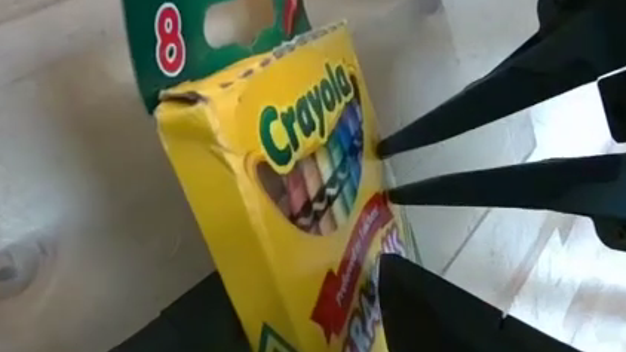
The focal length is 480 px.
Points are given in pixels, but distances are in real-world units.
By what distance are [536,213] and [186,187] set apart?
0.192 meters

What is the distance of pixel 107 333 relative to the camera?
86mm

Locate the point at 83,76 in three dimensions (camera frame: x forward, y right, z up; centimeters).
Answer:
(8.4, -4.1, 1.8)

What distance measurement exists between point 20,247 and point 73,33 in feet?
0.126

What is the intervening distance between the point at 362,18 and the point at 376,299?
79 mm

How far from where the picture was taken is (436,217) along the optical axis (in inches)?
6.52

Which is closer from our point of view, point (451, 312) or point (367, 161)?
point (451, 312)

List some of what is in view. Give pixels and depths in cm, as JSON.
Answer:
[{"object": "crayon box", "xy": [288, 213], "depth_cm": 8.4}]

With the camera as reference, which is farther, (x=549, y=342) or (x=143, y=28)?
(x=143, y=28)

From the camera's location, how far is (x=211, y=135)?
7.1 centimetres

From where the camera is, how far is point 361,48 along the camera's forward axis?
0.138m

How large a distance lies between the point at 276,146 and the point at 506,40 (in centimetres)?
15.5

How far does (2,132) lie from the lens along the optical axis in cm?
7.4

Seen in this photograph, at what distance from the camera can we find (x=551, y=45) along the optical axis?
0.404ft

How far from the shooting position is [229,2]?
0.104 meters

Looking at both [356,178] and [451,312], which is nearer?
[451,312]

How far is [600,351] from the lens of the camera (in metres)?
0.286

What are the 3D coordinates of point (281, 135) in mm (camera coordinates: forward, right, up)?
(86, -6, 7)
